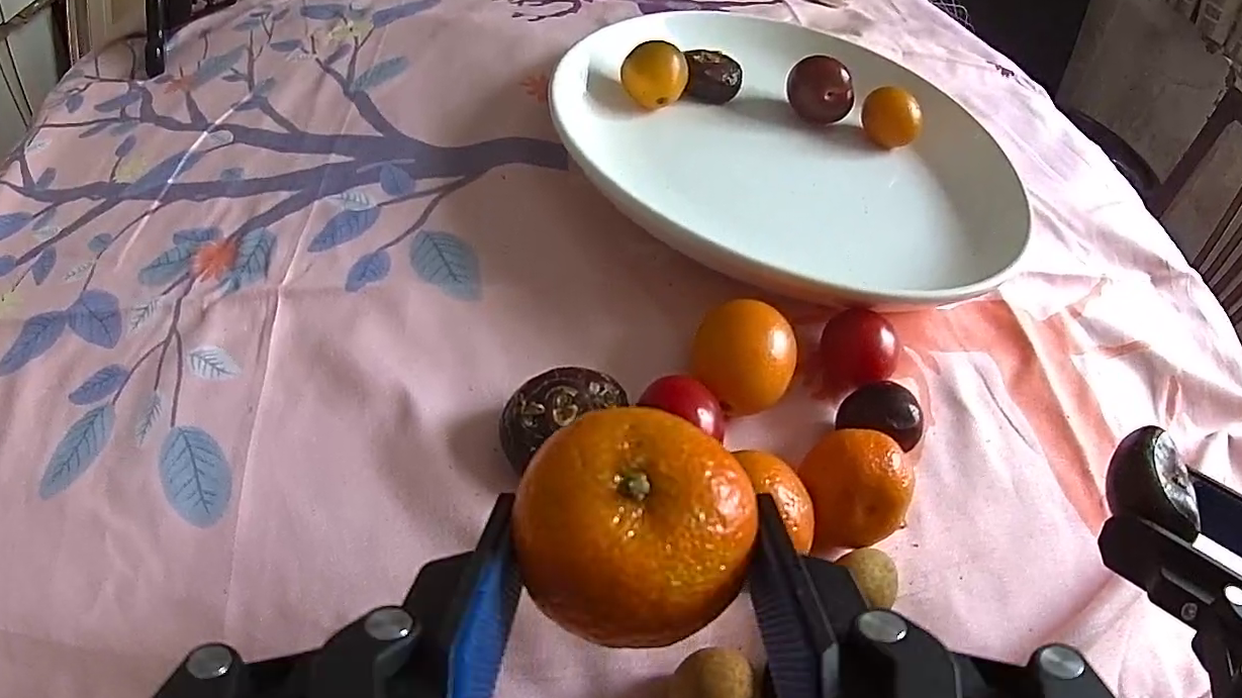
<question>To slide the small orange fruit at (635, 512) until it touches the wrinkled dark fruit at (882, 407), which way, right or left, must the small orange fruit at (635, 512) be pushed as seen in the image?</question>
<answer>right</answer>
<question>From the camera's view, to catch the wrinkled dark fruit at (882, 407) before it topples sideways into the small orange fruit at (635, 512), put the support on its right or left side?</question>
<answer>left</answer>
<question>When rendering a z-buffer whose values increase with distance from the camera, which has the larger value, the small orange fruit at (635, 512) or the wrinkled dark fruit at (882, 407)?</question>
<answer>the wrinkled dark fruit</answer>
